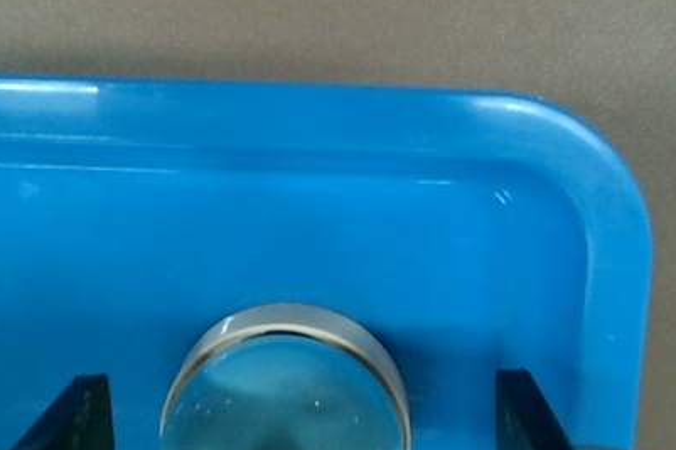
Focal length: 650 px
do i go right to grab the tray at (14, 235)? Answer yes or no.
No.
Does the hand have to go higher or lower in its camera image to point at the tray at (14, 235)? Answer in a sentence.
Aiming the end effector at the tray at (14, 235) requires, in the camera image, a move up.
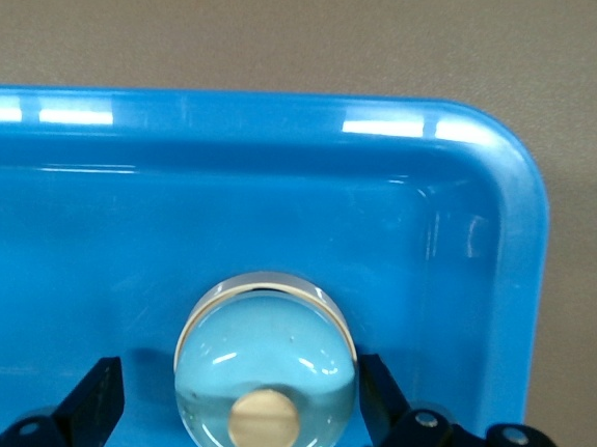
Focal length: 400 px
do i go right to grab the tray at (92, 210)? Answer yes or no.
No.
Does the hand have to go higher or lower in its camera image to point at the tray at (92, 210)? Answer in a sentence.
Aiming the end effector at the tray at (92, 210) requires, in the camera image, a move up.
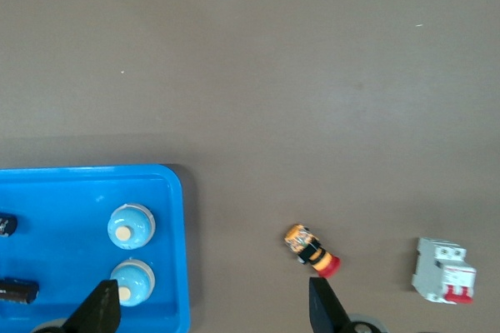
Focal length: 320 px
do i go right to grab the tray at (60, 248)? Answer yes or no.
No.
